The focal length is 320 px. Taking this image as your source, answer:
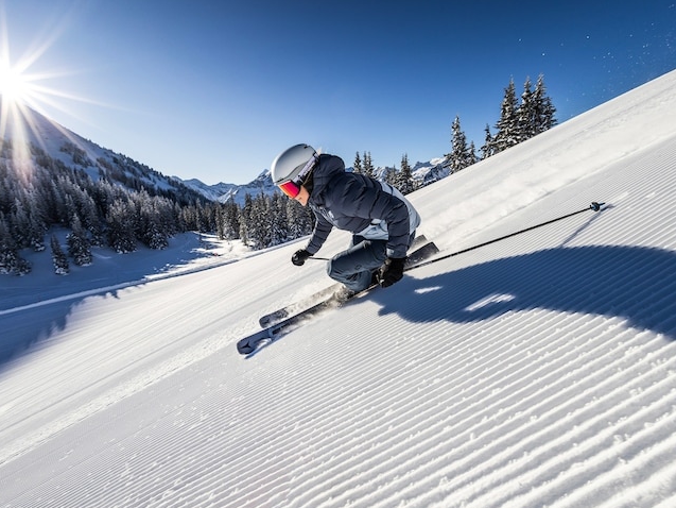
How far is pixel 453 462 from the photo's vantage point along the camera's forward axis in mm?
1693

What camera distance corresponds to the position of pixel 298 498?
1955 mm

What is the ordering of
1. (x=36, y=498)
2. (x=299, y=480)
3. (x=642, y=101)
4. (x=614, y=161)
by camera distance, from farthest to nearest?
1. (x=642, y=101)
2. (x=614, y=161)
3. (x=36, y=498)
4. (x=299, y=480)

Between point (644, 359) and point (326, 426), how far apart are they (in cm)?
212

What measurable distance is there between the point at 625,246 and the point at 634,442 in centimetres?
260

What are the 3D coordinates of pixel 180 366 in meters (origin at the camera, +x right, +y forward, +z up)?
(-3.15, 6.35, -2.24)

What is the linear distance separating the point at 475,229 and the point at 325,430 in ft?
18.3

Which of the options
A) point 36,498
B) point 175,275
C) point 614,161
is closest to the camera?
point 36,498

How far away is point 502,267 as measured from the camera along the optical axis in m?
4.14

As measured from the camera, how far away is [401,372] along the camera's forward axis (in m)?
2.85

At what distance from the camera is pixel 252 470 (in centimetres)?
244

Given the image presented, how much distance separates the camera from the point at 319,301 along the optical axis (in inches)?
246

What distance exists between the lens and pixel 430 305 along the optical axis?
13.3 feet

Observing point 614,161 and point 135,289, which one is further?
point 135,289

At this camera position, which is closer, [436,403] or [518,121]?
[436,403]

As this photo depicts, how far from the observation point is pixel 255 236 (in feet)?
185

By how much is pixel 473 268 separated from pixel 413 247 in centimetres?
173

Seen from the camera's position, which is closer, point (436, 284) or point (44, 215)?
point (436, 284)

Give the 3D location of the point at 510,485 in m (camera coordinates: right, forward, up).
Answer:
(0.78, 1.43, -1.04)

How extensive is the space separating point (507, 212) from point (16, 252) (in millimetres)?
60523

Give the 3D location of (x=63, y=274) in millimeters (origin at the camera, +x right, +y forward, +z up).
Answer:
(-38048, 43729, -2865)

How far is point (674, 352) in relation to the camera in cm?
170

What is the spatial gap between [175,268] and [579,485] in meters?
50.4
